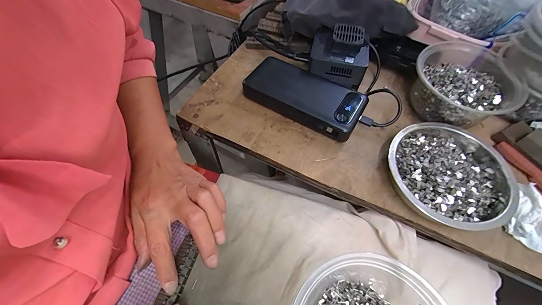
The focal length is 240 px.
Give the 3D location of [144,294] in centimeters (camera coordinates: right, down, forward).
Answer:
(-12.4, 14.0, 24.1)

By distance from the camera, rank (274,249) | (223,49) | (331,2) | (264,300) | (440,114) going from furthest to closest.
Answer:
1. (223,49)
2. (331,2)
3. (440,114)
4. (274,249)
5. (264,300)

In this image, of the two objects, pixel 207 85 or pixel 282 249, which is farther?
pixel 207 85

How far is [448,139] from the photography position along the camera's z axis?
29.9 centimetres

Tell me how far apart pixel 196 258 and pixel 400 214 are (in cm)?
21.8

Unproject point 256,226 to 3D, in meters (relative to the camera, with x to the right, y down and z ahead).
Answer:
(-0.017, 0.083, 0.274)

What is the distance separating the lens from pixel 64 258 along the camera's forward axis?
199mm

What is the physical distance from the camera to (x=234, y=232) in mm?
271

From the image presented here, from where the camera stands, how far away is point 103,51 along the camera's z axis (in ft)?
0.62

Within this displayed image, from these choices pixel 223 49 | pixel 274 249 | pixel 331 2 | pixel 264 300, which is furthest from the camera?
pixel 223 49

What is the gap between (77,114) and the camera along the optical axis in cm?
16.9

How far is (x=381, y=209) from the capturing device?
26.4cm

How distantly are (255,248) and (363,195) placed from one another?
0.429ft

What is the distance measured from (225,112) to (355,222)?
0.709 feet

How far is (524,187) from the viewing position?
10.03 inches

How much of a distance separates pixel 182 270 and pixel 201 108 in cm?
20.1

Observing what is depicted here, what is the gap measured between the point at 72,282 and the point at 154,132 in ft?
0.54

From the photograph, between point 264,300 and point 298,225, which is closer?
point 264,300

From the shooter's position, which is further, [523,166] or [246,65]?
[246,65]

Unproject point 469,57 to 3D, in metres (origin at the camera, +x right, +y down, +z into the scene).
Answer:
(0.257, -0.122, 0.315)

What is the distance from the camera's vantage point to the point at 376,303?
0.23 m

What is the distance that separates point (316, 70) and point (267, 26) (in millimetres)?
149

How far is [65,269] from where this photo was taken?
0.648ft
